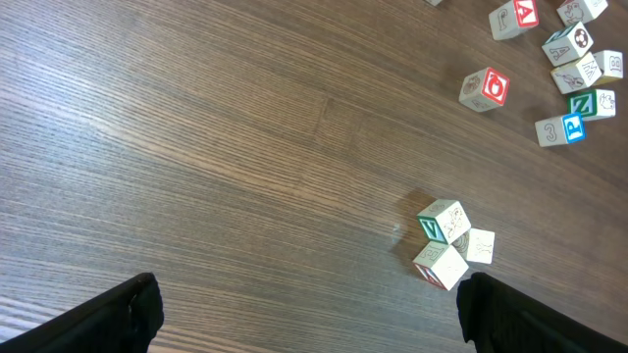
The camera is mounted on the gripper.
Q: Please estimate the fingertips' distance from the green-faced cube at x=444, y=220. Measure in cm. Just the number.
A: 22.1
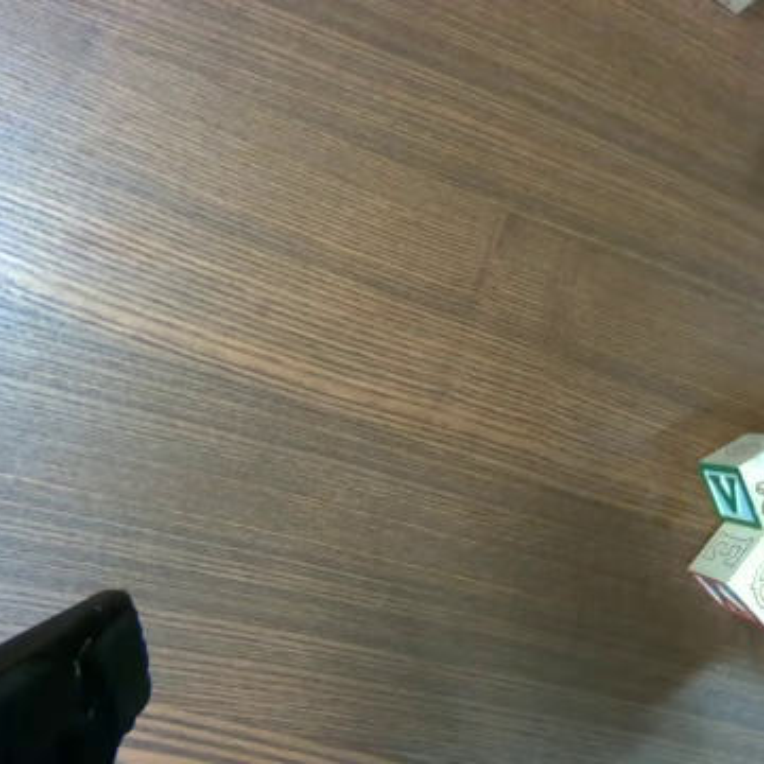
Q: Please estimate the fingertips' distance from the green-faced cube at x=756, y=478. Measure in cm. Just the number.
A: 22.1
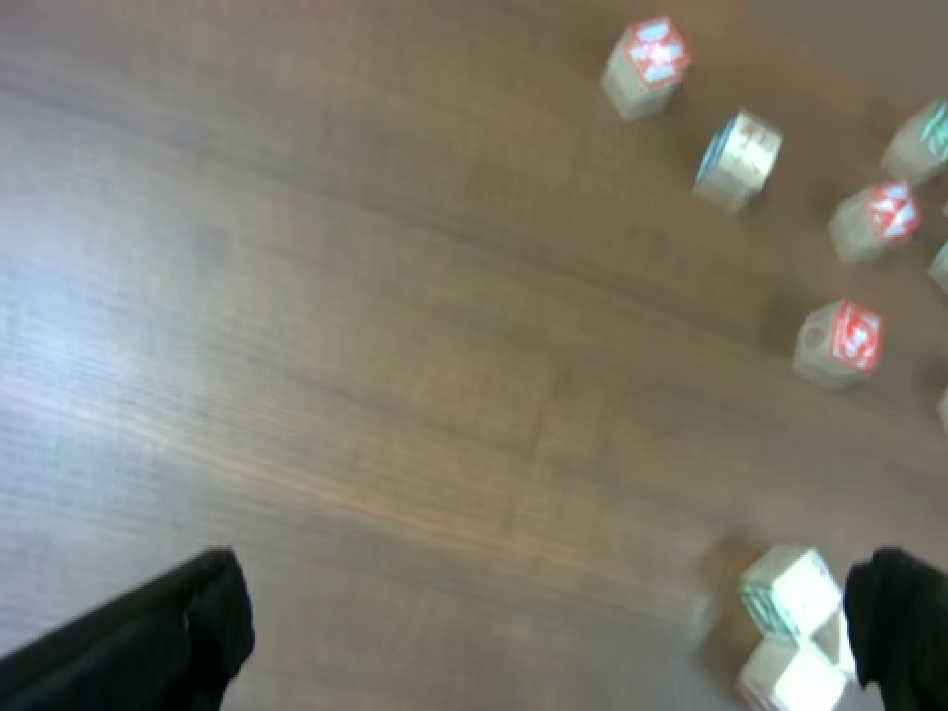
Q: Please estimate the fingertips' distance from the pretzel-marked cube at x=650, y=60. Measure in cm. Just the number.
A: 33.3
